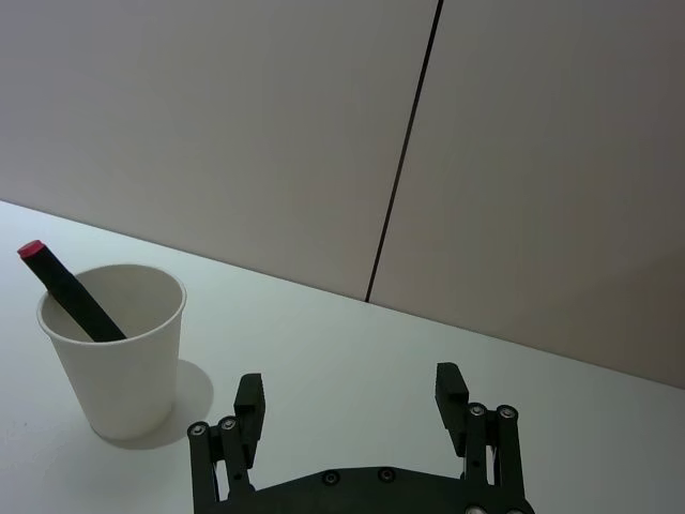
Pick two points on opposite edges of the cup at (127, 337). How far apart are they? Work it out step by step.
Actual size ≈ 12.8 cm
Edge pixels: (93, 269), (167, 415)
Size in pixels = √((167 − 93)² + (415 − 269)²) = 164 px
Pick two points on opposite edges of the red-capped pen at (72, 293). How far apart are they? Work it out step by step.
Actual size ≈ 1.9 cm
Edge pixels: (59, 305), (82, 285)
Size in pixels = √((82 − 59)² + (305 − 285)²) = 30 px
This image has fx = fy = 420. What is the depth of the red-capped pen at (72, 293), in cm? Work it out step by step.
Depth = focal length × actual size / size in pixels = 420 × 1.9 / 30 = 26.6 cm
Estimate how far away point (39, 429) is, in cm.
31.5
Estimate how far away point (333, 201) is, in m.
0.46
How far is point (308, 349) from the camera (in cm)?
43.3
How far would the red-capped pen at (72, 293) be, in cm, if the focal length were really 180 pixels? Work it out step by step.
Depth = focal length × actual size / size in pixels = 180 × 1.9 / 30 = 11.4 cm
